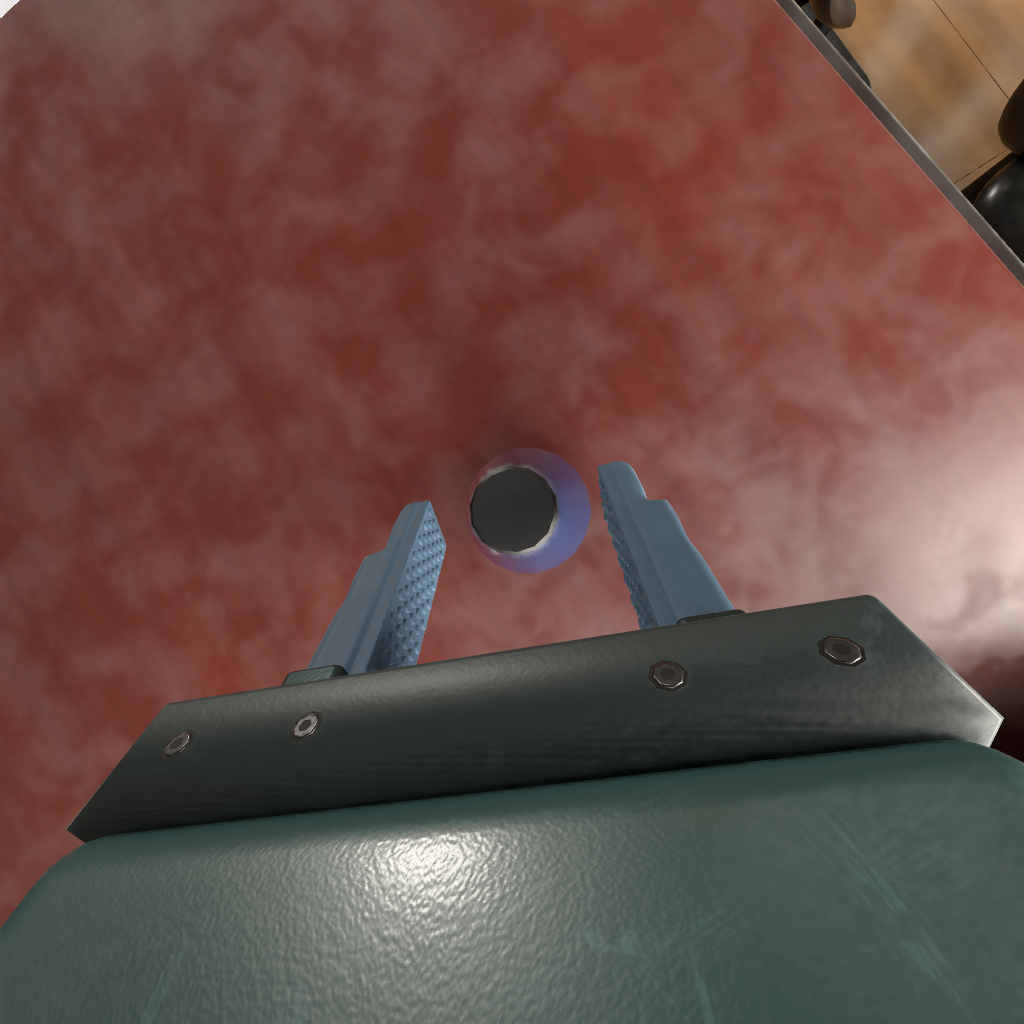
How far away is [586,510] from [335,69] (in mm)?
335

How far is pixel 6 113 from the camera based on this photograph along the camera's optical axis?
318 mm

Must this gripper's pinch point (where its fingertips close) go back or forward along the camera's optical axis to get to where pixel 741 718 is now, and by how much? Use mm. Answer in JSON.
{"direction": "back", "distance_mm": 103}

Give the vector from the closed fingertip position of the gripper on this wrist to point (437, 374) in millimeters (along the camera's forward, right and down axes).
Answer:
(125, -49, -85)

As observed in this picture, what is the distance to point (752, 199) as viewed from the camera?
0.254 meters

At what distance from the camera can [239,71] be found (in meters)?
0.295

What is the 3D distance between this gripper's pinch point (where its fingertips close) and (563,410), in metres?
0.133

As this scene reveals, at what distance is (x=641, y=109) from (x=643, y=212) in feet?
0.200

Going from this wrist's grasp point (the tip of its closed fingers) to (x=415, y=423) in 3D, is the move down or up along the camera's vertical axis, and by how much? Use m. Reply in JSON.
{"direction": "up", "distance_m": 0.055}

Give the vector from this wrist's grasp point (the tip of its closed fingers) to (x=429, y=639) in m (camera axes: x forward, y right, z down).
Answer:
(0.126, -0.054, 0.082)

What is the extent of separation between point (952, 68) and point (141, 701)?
1658 mm

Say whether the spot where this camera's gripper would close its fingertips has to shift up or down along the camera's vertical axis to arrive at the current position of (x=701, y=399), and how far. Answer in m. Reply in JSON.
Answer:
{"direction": "up", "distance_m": 0.064}

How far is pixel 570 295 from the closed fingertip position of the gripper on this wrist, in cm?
17.6

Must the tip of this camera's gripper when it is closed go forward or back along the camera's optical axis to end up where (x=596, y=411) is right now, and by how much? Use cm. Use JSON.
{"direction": "forward", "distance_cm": 11.3}

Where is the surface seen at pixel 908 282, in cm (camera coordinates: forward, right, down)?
(24.3, 21.8, -12.6)

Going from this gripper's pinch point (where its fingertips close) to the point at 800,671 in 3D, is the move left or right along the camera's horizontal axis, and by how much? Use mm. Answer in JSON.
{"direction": "right", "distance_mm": 32}

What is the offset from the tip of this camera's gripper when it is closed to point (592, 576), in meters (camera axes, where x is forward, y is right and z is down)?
(0.113, 0.046, 0.040)

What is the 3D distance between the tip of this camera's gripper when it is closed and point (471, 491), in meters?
0.048

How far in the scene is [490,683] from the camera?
6.2 centimetres

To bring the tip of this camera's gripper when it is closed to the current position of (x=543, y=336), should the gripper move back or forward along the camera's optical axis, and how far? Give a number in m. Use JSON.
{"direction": "forward", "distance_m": 0.116}
